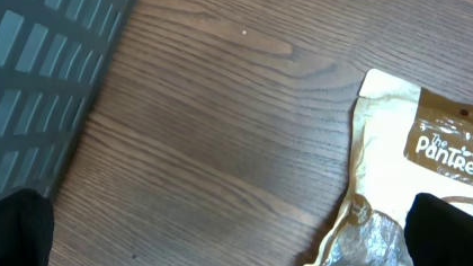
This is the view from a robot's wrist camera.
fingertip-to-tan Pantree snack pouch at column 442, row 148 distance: 24 centimeters.
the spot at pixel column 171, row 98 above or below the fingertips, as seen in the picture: Above.
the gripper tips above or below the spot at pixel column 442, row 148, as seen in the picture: Below.
